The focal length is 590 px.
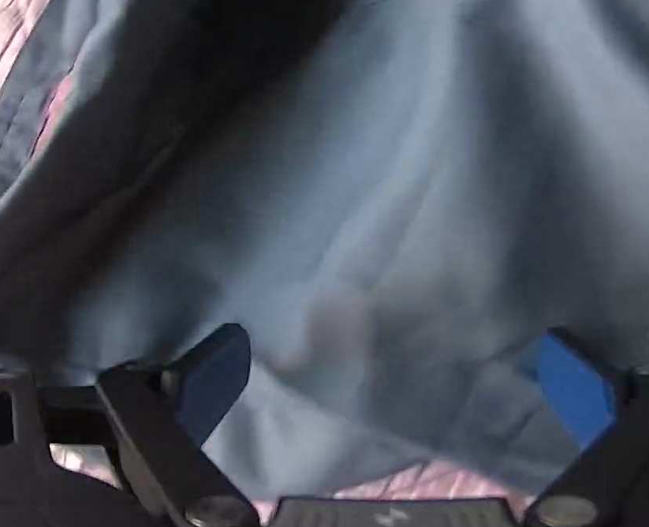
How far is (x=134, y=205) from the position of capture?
0.22 metres

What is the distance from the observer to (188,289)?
0.21m

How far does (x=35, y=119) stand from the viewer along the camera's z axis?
0.26 m

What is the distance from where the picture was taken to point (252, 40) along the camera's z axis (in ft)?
0.73

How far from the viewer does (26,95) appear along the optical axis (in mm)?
269

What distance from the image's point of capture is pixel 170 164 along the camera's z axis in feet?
0.73

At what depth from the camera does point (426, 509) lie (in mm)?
63

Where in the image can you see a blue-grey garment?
(468, 77)
